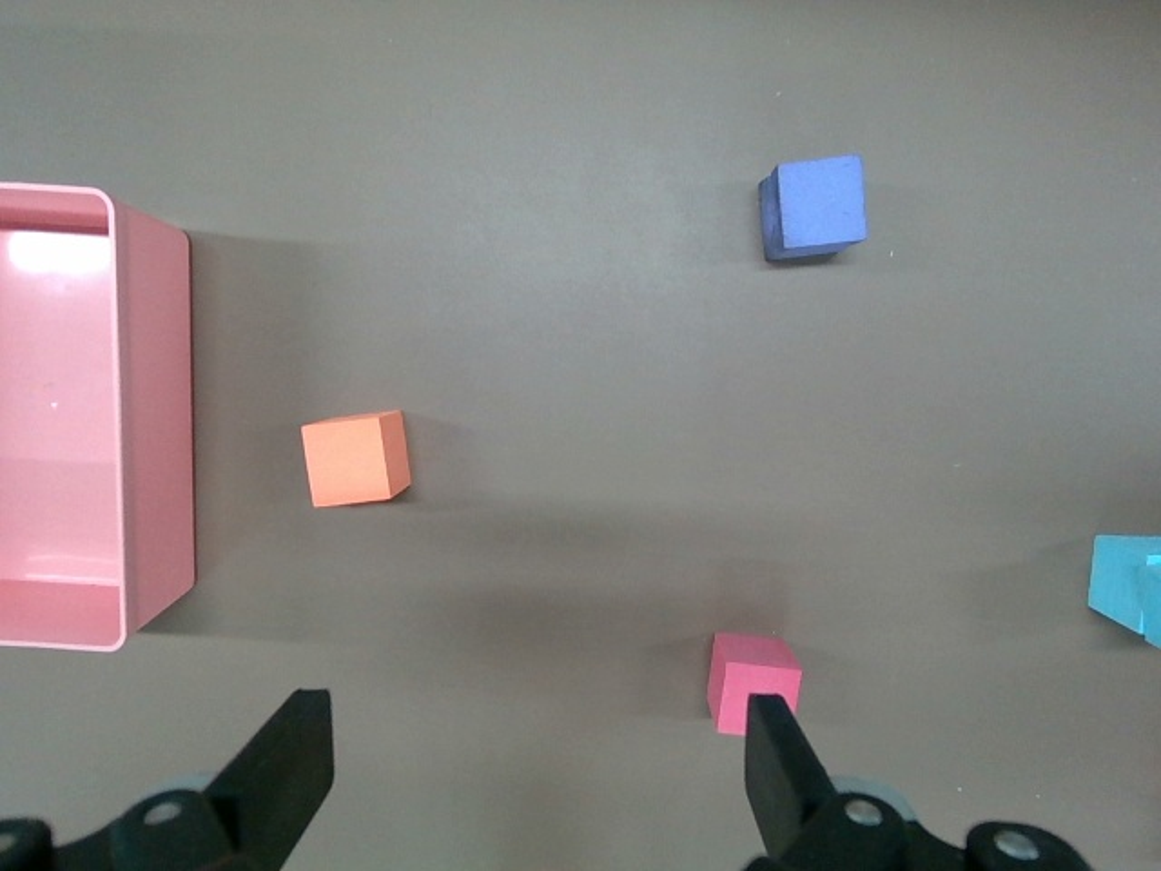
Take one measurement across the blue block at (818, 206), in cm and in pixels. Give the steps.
Real size ≈ 7.5 cm
Opposite edges: (760, 213), (865, 201)
Size in pixels = √((865 − 760)² + (213 − 201)²) = 106 px
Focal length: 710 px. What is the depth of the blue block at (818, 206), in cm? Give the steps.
Distance = focal length × real size ÷ size in pixels = 710 × 7.5 ÷ 106 = 50.2 cm
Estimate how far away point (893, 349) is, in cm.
56.1
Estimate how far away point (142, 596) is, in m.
0.513
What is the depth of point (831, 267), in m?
0.554
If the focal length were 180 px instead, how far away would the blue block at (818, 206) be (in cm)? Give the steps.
Distance = focal length × real size ÷ size in pixels = 180 × 7.5 ÷ 106 = 12.7 cm
